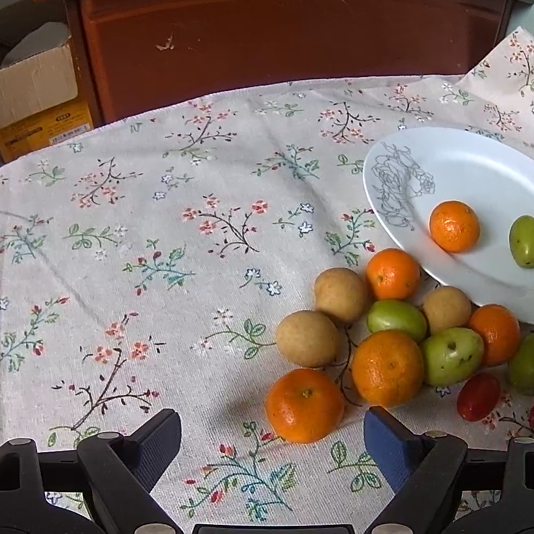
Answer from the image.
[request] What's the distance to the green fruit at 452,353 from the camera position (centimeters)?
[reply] 17.2 cm
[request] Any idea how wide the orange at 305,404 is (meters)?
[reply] 0.033 m
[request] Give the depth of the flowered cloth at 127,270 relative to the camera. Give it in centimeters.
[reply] 23.0 cm
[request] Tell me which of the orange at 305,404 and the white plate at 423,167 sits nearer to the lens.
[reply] the orange
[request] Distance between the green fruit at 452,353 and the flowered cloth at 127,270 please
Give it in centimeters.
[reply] 18.4 cm
